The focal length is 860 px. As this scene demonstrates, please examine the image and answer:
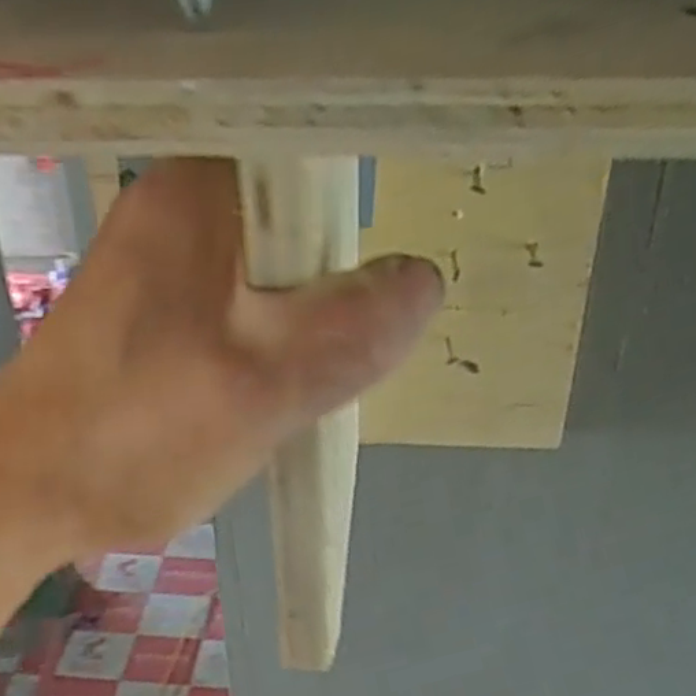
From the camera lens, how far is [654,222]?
1.167 ft

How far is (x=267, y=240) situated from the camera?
0.180m

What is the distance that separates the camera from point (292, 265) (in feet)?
0.598

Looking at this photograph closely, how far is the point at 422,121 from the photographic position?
16.2cm

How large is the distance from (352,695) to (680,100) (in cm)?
45.2

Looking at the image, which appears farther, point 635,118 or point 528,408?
point 528,408

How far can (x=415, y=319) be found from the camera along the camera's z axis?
0.625 feet

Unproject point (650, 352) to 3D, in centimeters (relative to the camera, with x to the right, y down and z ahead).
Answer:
(13.1, 0.3, 38.0)

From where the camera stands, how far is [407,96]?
0.160 m

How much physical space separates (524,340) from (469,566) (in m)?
0.146

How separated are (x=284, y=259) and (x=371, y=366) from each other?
0.029 m

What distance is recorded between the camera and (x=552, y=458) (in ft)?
1.360

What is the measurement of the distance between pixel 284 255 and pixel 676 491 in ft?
1.027

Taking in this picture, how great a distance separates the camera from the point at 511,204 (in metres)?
0.340

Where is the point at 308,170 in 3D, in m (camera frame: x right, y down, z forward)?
(-0.008, -0.034, 0.173)

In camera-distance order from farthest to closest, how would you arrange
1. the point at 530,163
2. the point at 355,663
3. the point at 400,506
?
1. the point at 355,663
2. the point at 400,506
3. the point at 530,163

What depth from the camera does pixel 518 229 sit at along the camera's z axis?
1.130 ft

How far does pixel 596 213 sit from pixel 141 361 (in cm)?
21.2

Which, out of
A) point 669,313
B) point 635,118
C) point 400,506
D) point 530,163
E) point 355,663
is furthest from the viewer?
point 355,663

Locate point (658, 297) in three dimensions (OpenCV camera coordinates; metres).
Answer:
(0.129, -0.020, 0.368)

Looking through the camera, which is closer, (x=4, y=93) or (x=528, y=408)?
(x=4, y=93)

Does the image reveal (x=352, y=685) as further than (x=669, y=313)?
Yes

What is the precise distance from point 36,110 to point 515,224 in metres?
0.218
